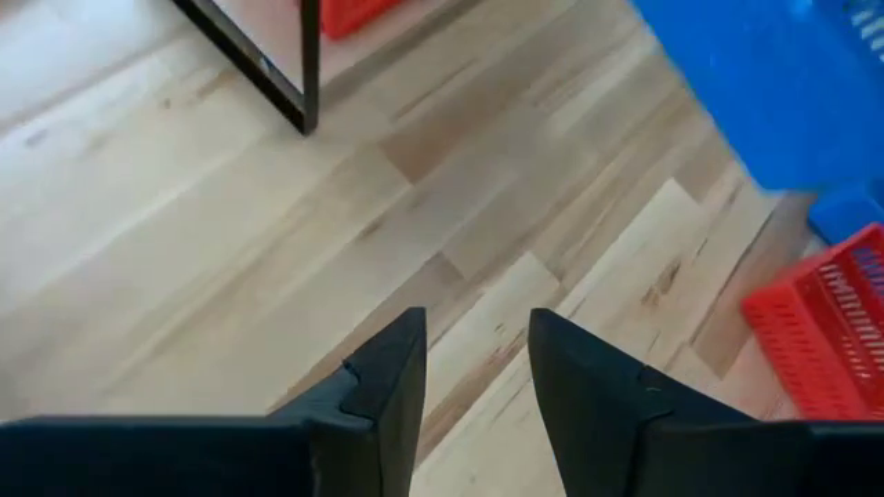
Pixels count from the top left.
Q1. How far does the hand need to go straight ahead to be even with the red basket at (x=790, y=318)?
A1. About 18.7 centimeters.

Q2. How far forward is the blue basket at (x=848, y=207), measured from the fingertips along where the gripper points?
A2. About 25.7 centimeters.

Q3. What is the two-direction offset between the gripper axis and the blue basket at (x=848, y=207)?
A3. Right: 31.9 centimeters, then down: 3.4 centimeters.

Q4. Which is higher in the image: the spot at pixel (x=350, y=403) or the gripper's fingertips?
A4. The gripper's fingertips.

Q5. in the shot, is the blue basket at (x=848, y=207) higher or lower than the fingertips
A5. Higher.

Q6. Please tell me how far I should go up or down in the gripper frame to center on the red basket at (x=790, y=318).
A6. Down: 9.7 centimeters.

